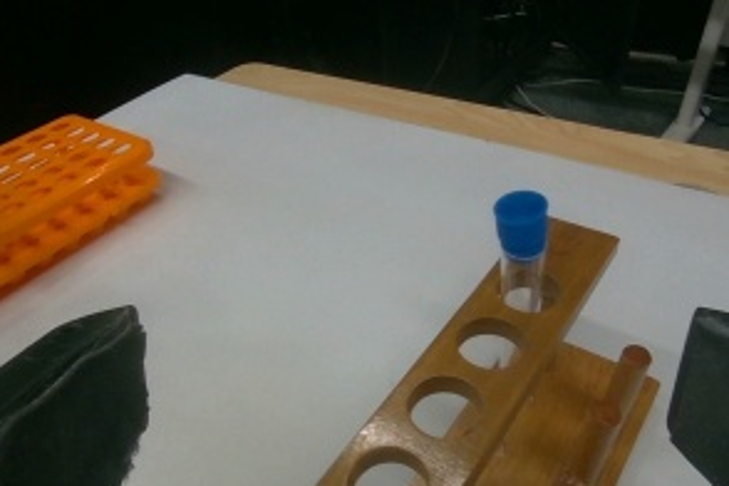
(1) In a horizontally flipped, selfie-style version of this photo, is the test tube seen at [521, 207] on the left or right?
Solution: left
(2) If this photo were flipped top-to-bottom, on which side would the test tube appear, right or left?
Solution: right
